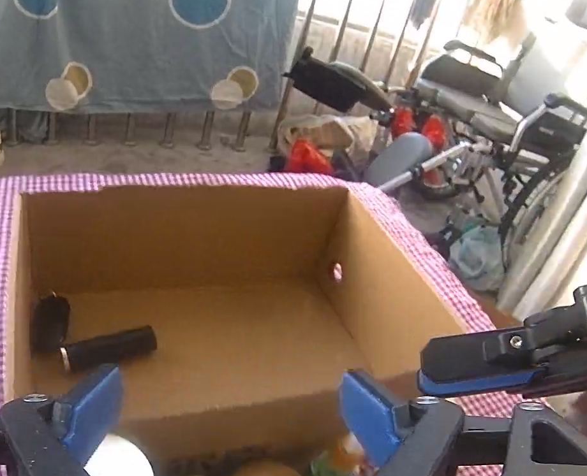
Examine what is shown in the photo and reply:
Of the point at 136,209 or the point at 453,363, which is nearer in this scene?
the point at 453,363

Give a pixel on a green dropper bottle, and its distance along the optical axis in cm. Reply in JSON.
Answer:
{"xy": [334, 462], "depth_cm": 26.2}

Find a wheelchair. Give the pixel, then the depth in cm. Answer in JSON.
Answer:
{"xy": [487, 111], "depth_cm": 135.7}

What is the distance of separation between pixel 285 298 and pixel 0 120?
1.351 meters

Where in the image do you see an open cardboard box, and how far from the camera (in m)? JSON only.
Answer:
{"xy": [391, 283], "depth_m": 0.396}

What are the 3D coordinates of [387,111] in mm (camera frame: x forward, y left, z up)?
(1485, -306, 403)

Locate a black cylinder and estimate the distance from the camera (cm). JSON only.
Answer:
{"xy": [109, 347], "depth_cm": 32.5}

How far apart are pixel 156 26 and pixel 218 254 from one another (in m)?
1.201

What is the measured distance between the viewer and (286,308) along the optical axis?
44.4cm

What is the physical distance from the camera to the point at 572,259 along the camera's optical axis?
1127 mm

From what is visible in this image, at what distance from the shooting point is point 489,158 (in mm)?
1230

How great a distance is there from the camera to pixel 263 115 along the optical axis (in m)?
1.765

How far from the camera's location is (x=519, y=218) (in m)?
1.360

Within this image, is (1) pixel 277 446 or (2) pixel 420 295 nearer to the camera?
(1) pixel 277 446

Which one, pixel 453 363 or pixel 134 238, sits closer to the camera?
pixel 453 363

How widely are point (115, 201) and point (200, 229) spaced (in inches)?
3.12

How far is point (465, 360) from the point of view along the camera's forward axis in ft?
0.641

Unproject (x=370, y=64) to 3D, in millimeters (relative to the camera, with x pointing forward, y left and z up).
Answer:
(1800, -315, 683)

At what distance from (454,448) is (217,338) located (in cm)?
31.9

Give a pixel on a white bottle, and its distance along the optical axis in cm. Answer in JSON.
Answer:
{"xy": [122, 465], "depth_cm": 18.2}

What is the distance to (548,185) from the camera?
4.182 ft

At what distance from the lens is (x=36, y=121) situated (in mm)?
1392
